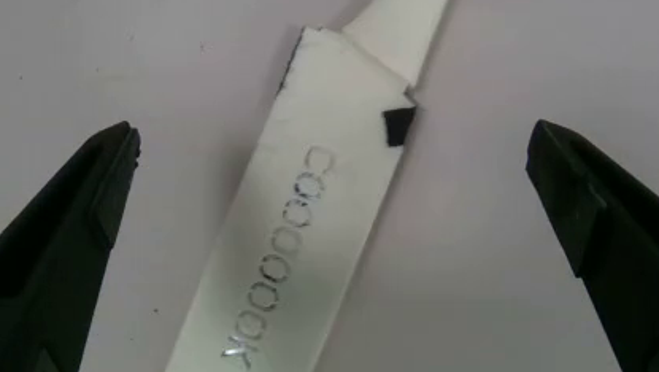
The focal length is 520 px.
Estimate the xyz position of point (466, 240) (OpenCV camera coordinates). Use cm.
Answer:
(3.8, 1.5, 14.8)

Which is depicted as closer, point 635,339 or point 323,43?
point 635,339

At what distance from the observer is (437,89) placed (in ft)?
0.482

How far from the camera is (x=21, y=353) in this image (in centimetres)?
7.0

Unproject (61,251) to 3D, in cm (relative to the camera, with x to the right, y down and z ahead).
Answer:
(-4.3, 1.1, 8.1)

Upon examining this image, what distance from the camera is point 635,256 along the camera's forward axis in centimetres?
8.6

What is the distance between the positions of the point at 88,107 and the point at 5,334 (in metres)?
0.096

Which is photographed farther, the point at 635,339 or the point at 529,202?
the point at 529,202

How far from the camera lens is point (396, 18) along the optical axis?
5.62 inches

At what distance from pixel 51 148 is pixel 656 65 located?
174 mm

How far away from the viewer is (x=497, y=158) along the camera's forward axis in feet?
0.481

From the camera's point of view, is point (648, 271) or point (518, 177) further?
point (518, 177)

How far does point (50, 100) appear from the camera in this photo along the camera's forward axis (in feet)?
0.485

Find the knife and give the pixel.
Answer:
(318,229)

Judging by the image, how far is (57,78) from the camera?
149 millimetres

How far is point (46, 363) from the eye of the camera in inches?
3.04

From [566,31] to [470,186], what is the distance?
0.052m

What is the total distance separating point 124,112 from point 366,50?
7.3cm
